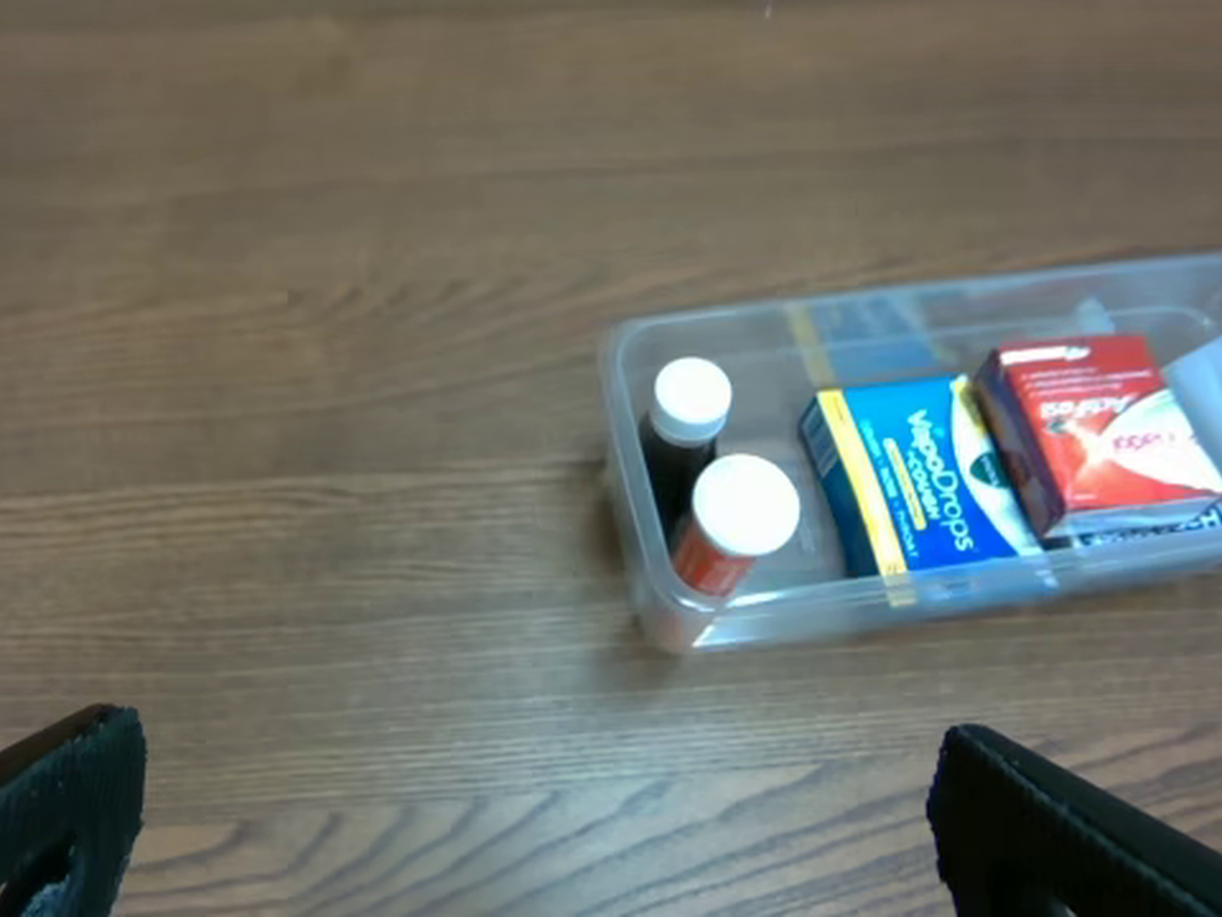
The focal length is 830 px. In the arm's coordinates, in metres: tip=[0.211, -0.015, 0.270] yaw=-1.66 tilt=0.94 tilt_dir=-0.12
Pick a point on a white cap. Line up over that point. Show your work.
White cap: at (744, 497)
Going straight down, the gripper lands at: (502, 857)
Offset right in the picture ~ 0.074 m
Offset up in the picture ~ 0.101 m
Picture right, in the arm's axes = (cos(yaw), sin(yaw)) = (cos(-1.66), sin(-1.66)) = (-0.089, -0.996)
Picture up, in the arm's axes = (-sin(yaw), cos(yaw)) = (0.996, -0.089)
Move = offset right * picture right + offset up * picture up = 0.074 * (-0.089, -0.996) + 0.101 * (0.996, -0.089) = (0.094, -0.083) m
Target = tip + move = (0.211, -0.015) + (0.094, -0.083) = (0.305, -0.098) m
Distance to move = sqrt(0.094**2 + (-0.083)**2) = 0.125 m
Lined up before the move (within 0.02 m)? 0.125 >= 0.02, so no
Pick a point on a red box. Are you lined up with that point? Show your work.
Red box: at (1111, 469)
Going straight down, the gripper lands at: (502, 857)
Offset right in the picture ~ 0.259 m
Offset up in the picture ~ 0.151 m
Picture right, in the arm's axes = (cos(yaw), sin(yaw)) = (cos(-1.66), sin(-1.66)) = (-0.089, -0.996)
Picture up, in the arm's axes = (-sin(yaw), cos(yaw)) = (0.996, -0.089)
Move = offset right * picture right + offset up * picture up = 0.259 * (-0.089, -0.996) + 0.151 * (0.996, -0.089) = (0.127, -0.271) m
Target = tip + move = (0.211, -0.015) + (0.127, -0.271) = (0.338, -0.286) m
Distance to move = sqrt(0.127**2 + (-0.271)**2) = 0.299 m
Lined up (within 0.02 m)? 0.299 >= 0.02, so no
